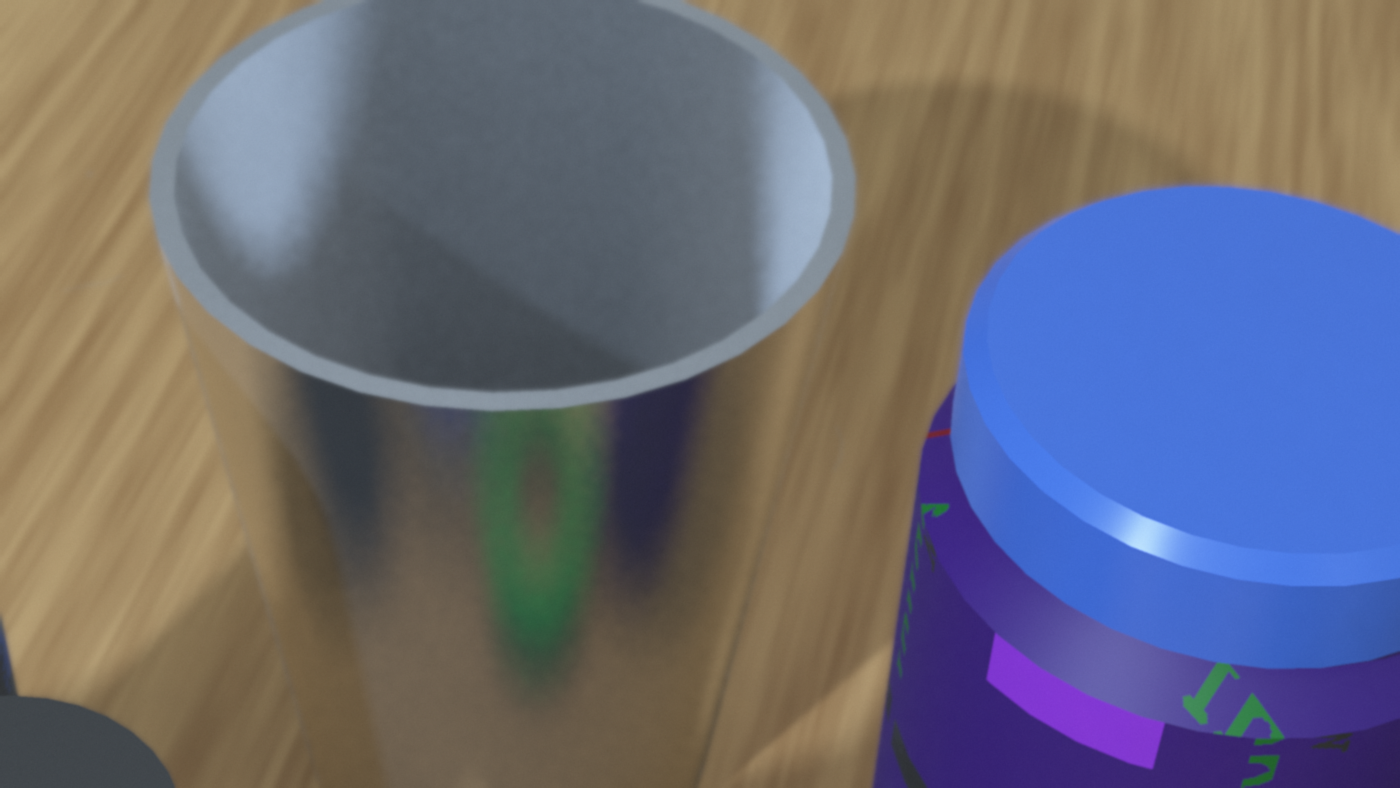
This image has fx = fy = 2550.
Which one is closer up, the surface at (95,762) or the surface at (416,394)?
Closer: the surface at (95,762)
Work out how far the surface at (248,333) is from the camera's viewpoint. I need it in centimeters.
About 29.2 cm.
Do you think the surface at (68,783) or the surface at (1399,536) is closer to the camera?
The surface at (68,783) is nearer.
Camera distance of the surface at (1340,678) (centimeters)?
Maybe 23.5 cm.
